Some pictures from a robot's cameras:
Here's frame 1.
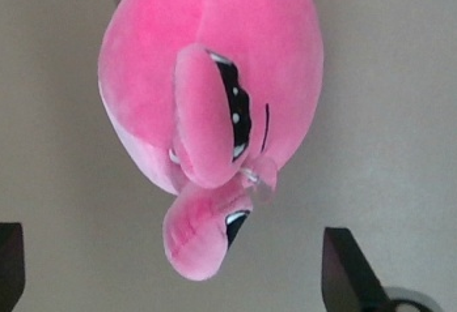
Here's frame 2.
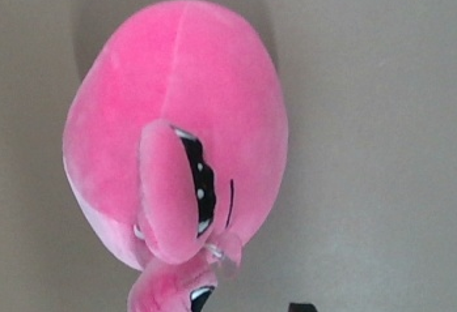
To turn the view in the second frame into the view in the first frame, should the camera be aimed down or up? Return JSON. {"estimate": "down"}
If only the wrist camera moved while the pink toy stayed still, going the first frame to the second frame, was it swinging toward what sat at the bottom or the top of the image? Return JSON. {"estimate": "the top"}
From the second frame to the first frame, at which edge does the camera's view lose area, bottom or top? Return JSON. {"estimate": "top"}
